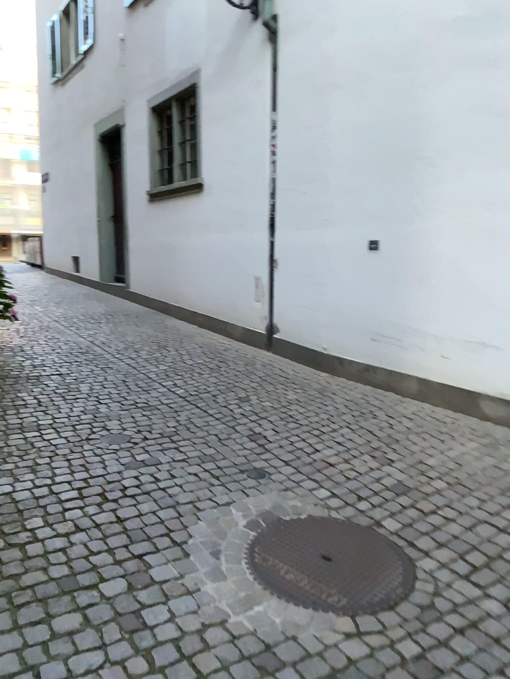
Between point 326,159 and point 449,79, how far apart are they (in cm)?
124

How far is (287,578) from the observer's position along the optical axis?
2311 millimetres

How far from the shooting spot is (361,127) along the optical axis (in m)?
4.68

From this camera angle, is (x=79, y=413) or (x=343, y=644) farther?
(x=79, y=413)

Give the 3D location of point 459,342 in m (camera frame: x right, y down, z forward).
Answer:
(1.51, 0.07, 4.14)

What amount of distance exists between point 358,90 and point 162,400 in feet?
9.85

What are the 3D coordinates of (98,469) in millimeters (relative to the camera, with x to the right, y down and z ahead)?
(-873, 772, 3162)

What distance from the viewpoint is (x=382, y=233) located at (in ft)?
15.2

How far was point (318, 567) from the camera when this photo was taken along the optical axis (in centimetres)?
240

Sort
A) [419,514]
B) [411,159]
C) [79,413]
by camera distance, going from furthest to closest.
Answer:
[411,159] → [79,413] → [419,514]

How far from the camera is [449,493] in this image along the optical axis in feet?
9.98

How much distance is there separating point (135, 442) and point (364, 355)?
2.21 meters

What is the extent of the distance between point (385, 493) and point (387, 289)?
6.68 feet

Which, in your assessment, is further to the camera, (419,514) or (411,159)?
(411,159)

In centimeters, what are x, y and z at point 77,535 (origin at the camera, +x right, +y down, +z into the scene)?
(-78, 90, 250)

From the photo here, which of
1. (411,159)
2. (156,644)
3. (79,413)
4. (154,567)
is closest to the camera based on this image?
(156,644)

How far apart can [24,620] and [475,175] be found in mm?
3719

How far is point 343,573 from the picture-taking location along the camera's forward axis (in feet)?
7.77

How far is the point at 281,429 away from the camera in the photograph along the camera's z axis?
393cm

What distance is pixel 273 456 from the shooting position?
3.51 m

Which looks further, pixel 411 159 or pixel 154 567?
pixel 411 159

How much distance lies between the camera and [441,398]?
4297mm

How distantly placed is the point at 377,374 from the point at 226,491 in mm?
2196
